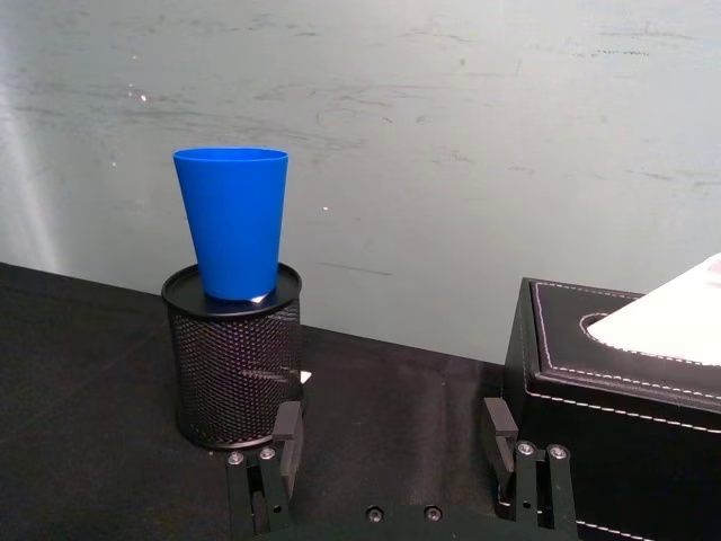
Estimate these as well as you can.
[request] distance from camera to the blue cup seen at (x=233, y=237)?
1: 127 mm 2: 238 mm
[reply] 2
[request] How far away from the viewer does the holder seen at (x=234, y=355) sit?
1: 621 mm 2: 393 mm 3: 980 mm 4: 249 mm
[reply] 4
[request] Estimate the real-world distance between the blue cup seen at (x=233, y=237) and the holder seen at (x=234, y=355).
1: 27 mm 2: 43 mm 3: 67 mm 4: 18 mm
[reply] 3
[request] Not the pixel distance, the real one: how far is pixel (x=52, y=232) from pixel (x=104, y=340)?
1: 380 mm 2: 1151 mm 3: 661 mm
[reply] 3
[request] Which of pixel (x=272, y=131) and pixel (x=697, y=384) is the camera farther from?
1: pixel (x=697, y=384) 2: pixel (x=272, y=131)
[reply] 2
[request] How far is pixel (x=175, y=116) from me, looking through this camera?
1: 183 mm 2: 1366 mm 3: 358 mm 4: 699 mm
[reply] 4
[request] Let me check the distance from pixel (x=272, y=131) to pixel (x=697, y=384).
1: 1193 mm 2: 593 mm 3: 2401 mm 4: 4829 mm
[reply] 2
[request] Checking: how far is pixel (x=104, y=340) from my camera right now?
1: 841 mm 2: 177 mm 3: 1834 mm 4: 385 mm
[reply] 4
